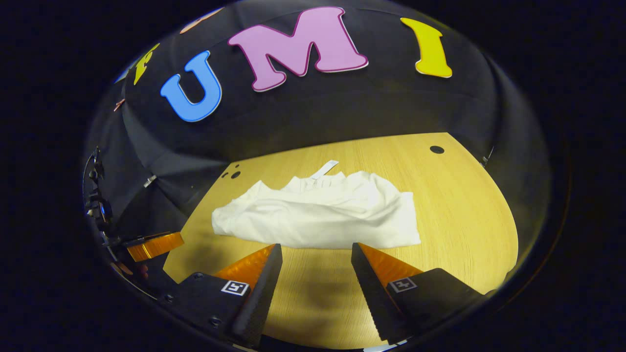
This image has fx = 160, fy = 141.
point [258, 174] rearward offset from point [444, 219] (cm): 37.7
distance point [375, 225] to point [267, 230] (cm): 25.9
sensor-to-point [267, 230] distance (cm): 37.0
distance camera to point [314, 64] (cm): 34.2
larger camera distance point [375, 225] or point [184, 135]: point [184, 135]
